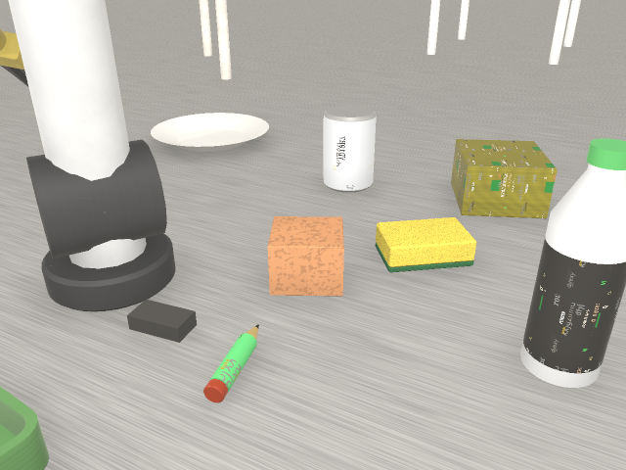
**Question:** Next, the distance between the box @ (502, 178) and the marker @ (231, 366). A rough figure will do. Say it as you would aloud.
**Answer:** Forty-four centimetres.

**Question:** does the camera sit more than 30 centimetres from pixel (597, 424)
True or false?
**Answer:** True.

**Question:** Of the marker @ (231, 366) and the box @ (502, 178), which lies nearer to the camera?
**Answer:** The marker.

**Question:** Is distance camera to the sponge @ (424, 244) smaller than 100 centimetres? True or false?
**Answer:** True.

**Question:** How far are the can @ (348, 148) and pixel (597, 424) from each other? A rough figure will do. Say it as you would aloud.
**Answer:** Forty-seven centimetres.

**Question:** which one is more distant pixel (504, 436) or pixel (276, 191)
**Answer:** Pixel (276, 191).

